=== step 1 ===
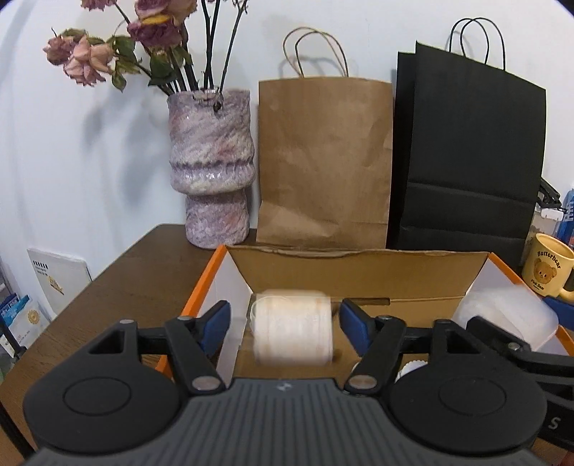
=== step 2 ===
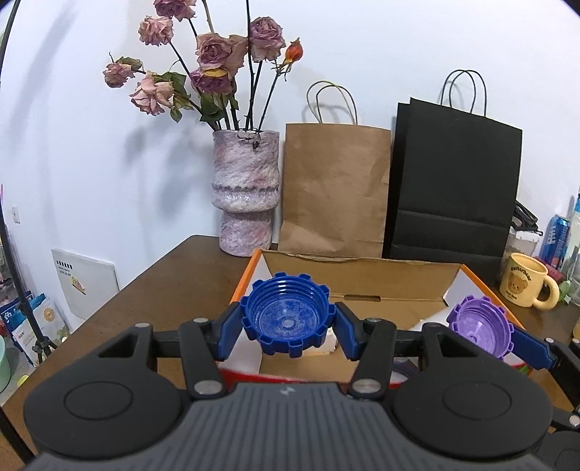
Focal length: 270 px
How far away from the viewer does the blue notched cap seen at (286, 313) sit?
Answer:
0.153m.
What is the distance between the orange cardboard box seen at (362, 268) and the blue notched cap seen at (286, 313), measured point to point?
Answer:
0.263m.
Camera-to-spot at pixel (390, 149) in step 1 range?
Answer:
0.359m.
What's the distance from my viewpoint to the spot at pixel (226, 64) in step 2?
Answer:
0.326m.
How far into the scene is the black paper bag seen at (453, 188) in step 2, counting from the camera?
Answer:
0.413m.
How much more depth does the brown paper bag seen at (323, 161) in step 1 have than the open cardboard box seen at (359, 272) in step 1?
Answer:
0.089m.
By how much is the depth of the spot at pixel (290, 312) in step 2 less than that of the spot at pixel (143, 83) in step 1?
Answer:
0.261m.
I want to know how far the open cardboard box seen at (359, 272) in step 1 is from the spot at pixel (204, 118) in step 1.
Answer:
0.273m.
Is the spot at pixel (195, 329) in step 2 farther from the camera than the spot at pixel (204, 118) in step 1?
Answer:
No.
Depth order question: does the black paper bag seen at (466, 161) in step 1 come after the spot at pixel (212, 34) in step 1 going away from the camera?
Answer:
Yes.
